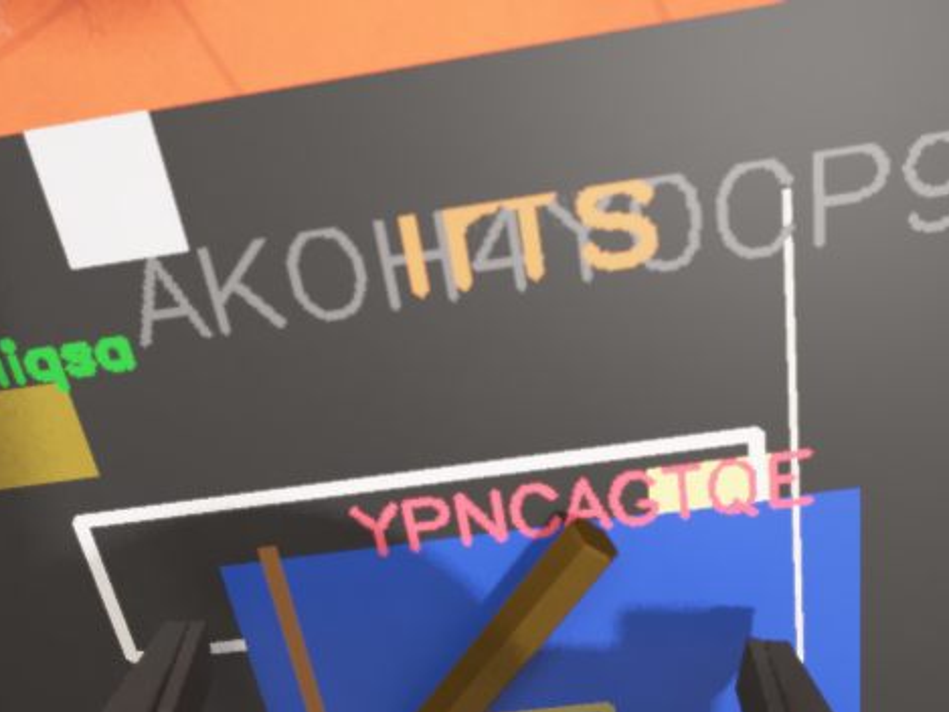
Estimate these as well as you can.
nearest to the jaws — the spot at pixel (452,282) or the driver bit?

The driver bit

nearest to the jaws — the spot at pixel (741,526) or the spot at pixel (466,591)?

The spot at pixel (466,591)

